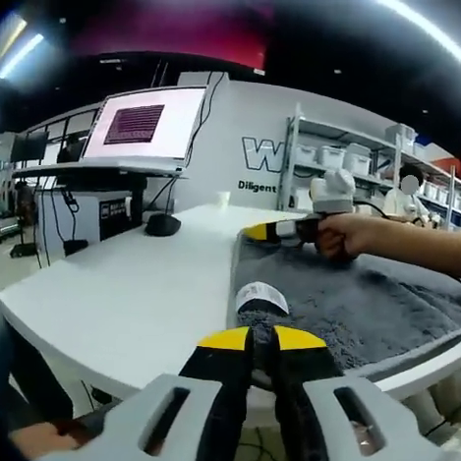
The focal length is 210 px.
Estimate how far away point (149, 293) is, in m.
0.167
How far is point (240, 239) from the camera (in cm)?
36.2
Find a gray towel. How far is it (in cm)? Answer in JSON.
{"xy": [380, 312], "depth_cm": 16.3}
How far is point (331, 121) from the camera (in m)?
2.739
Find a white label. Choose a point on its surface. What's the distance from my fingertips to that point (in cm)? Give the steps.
Where the fingertips would meet: at (255, 316), depth ~ 12.4 cm
White label: at (257, 290), depth ~ 16.3 cm
Ahead = object depth - fingertip depth = 16.3 - 12.4 = 3.9 cm
Right of the fingertips ~ 0.1 cm
Down from the fingertips ~ -0.7 cm
Straight-line distance = sqrt(ahead**2 + right**2 + down**2) = sqrt(3.9**2 + 0.1**2 + (-0.7)**2) = 4.0 cm
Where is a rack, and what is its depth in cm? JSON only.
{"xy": [400, 156], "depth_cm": 229.0}
